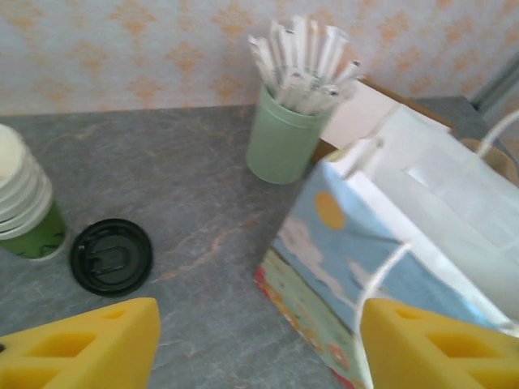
Where does the loose black lid at (110, 255) sit laterally compared with the fingertips?
Answer:
179 mm to the left
Would a 100 mm advance of the TCP along its approach vector fall short of the loose black lid at (110, 255)?
Answer:
yes
